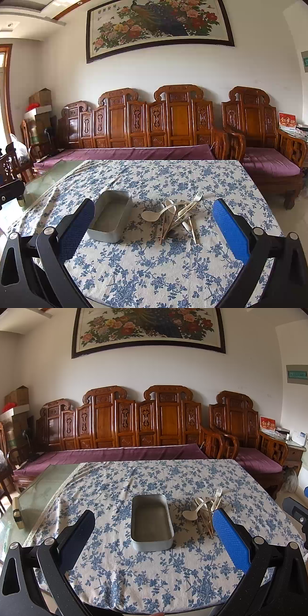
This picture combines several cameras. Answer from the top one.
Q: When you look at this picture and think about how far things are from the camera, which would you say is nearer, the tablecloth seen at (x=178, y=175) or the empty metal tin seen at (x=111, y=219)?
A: empty metal tin
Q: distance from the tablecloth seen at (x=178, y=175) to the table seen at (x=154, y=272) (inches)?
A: 20.0
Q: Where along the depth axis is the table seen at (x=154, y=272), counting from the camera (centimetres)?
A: 27.4
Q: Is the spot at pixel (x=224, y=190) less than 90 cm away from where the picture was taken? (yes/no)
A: Yes
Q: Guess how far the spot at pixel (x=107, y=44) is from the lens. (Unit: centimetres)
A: 140.0
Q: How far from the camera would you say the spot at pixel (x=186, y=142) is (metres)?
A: 1.501
